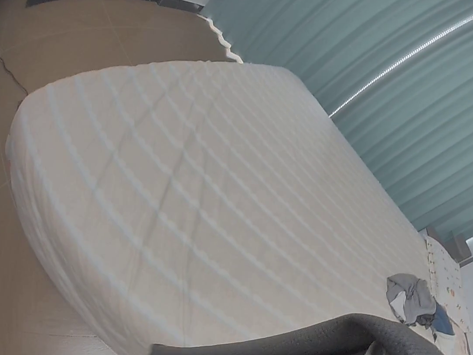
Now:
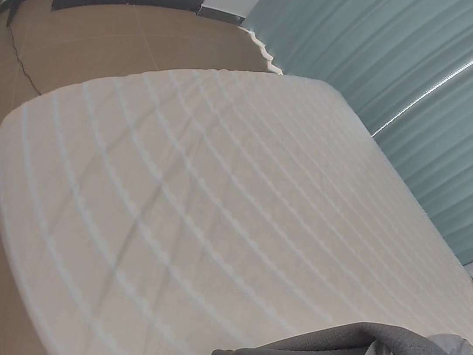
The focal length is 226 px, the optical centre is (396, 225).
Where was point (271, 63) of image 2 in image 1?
[230, 50]
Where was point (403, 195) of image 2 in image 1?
[359, 168]
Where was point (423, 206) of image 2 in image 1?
[378, 179]
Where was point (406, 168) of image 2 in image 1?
[360, 146]
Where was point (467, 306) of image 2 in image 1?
[422, 261]
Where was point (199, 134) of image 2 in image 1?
[202, 115]
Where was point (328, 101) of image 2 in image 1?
[291, 87]
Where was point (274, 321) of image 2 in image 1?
[276, 251]
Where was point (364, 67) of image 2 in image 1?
[320, 53]
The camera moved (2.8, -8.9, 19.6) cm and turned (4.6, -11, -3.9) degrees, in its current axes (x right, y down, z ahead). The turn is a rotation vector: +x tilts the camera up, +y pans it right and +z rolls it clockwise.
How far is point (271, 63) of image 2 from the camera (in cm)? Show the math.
Same point in image 1: (230, 50)
Lens distortion: too large to triangulate
Estimated depth ≈ 150.1 cm
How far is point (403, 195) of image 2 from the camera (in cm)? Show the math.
Same point in image 1: (359, 168)
Lens distortion: small
Corrected for the turn = (359, 168) rotated by (-4.6, 11, 3.9) degrees = (406, 187)
Disparity in y = 187 - 195 = -8 px, too small to triangulate
Estimated depth ≈ 125.6 cm
